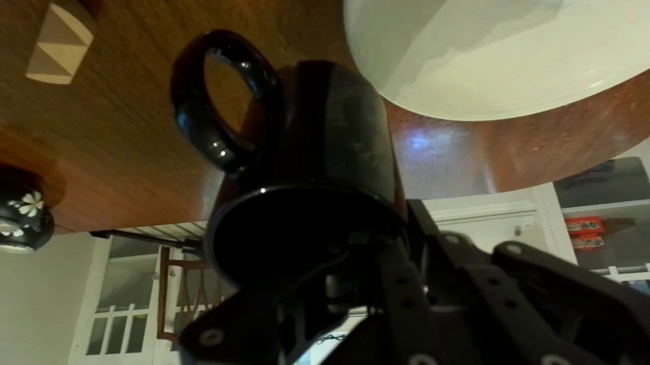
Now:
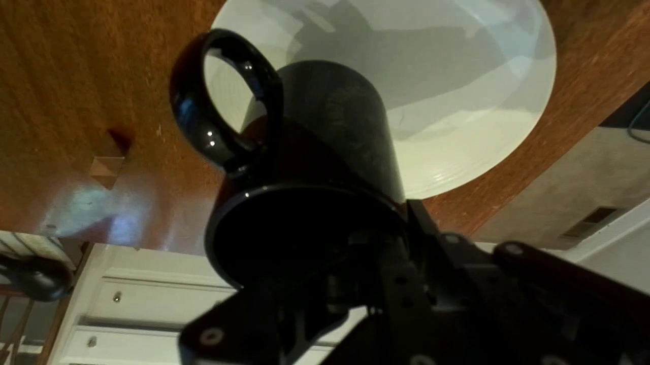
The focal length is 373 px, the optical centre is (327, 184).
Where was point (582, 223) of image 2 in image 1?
out of view
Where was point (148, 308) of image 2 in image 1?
hidden
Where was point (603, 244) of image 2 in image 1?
out of view
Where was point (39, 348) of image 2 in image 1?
hidden
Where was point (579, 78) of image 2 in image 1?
out of view
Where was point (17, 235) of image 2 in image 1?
[196, 223]
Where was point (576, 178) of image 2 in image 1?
out of view
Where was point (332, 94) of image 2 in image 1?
moved
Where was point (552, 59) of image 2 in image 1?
out of view
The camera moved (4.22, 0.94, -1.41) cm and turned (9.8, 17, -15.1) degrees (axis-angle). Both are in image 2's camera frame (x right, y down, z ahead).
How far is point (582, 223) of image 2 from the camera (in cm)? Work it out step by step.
Same point in image 1: out of view, so can't triangulate
Estimated depth ≈ 187.1 cm
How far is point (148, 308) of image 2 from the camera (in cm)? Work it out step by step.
Same point in image 1: hidden, so can't triangulate
Estimated depth ≈ 160.6 cm
